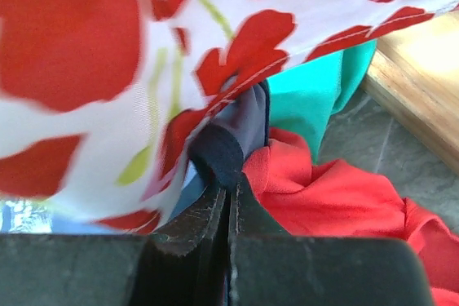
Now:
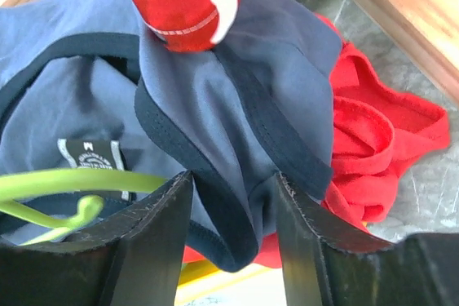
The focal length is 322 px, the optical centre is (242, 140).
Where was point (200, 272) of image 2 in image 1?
out of view
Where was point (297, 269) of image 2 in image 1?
on the gripper
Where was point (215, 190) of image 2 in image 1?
moved
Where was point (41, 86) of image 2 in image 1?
hidden
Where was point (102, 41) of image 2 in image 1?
hidden
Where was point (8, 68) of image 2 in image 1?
hidden
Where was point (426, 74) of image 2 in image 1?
out of view
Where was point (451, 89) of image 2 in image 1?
out of view
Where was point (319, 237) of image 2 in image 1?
on the gripper
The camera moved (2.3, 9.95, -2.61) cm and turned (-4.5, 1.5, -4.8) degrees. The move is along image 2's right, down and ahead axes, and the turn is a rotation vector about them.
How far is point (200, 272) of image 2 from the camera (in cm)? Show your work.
Same point in image 1: out of view, so can't triangulate
Depth by eye: about 24.0 cm
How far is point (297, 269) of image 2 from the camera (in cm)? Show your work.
Same point in image 1: it moves with the camera, so can't triangulate
Depth by eye: about 7.9 cm
